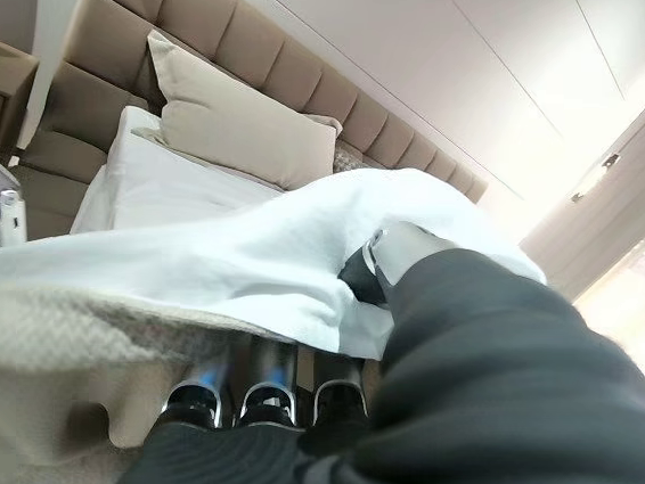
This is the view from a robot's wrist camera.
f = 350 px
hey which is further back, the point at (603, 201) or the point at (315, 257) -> the point at (603, 201)
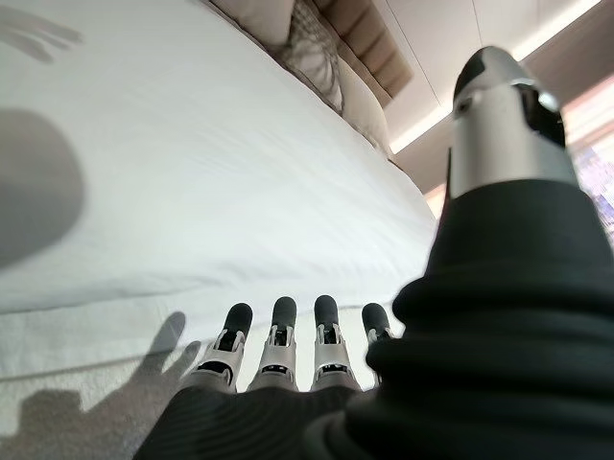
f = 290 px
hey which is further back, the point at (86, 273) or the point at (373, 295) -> the point at (373, 295)
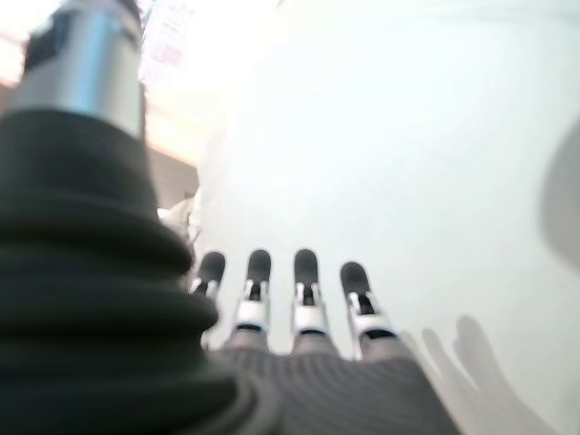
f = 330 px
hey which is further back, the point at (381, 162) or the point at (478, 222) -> the point at (381, 162)
